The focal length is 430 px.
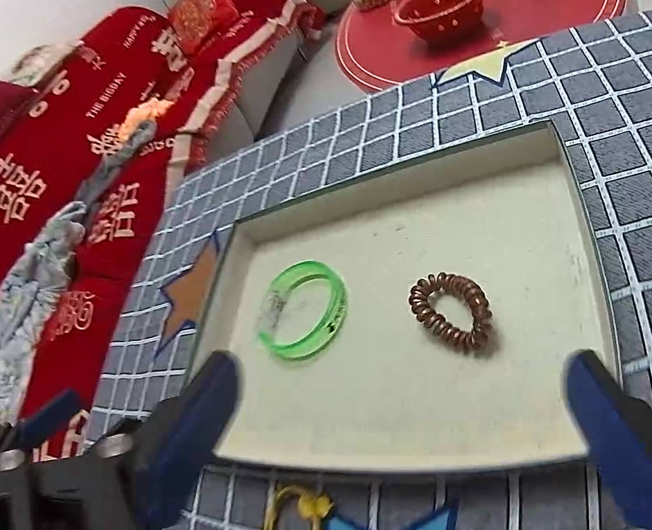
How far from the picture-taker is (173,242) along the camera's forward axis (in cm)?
53.2

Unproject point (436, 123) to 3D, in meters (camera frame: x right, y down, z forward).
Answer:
(0.096, -0.126, 0.357)

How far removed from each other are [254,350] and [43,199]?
1438mm

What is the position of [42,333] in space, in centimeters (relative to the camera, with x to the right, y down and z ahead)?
(-79.8, 19.7, 98.5)

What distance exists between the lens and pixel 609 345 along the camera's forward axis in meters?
0.17

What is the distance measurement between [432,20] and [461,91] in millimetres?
337

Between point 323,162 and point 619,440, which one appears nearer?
point 619,440

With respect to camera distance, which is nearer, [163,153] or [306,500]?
[306,500]

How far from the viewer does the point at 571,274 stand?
0.698ft

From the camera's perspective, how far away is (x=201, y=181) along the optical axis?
22.99 inches

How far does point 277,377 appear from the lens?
30.0 cm

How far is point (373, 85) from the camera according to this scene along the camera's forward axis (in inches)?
28.11

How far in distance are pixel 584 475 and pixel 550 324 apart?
85 mm

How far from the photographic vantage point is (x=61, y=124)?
1.46m

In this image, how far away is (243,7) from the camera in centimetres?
181.9

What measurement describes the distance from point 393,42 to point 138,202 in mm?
779

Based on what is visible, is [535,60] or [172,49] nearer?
[535,60]

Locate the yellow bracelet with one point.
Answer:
(294, 522)
